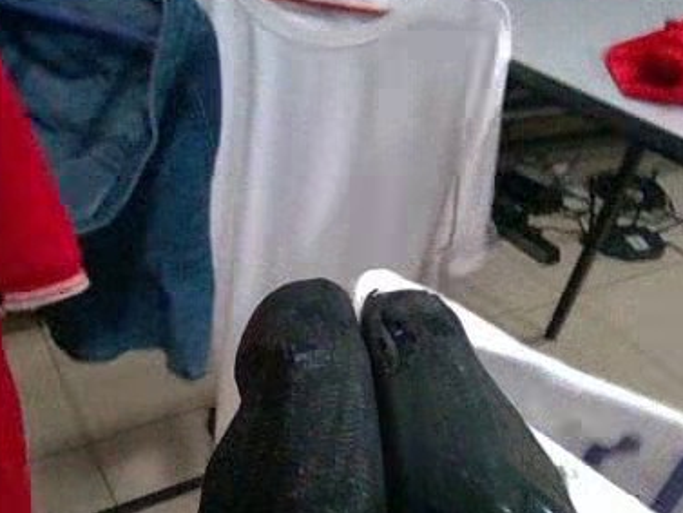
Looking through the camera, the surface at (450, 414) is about 6.9cm away.
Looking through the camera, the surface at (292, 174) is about 72.6cm away.
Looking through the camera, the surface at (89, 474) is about 104.5cm away.
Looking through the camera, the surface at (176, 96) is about 51.5cm away.
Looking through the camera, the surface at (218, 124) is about 53.7cm away.
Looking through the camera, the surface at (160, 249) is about 57.8cm away.
